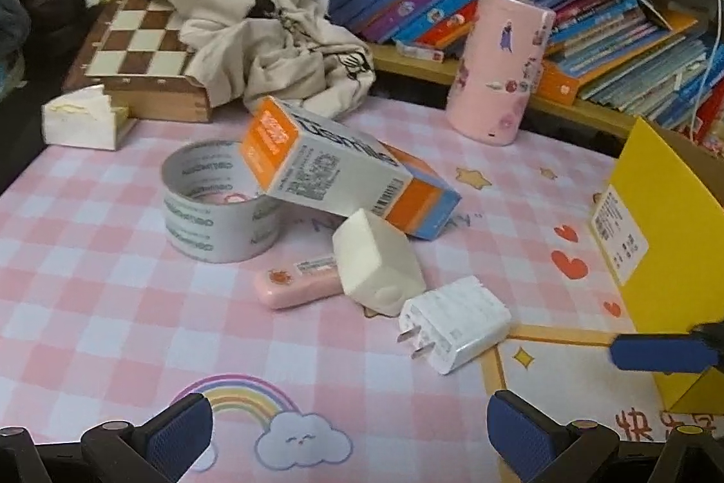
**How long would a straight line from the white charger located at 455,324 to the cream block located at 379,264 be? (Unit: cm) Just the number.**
5

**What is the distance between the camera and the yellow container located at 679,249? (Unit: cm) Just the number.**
28

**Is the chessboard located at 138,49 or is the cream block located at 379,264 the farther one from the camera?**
chessboard

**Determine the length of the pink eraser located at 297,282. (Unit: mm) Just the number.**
48

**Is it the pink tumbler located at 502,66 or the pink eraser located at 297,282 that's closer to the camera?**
pink eraser

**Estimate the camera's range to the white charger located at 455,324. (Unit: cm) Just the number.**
25

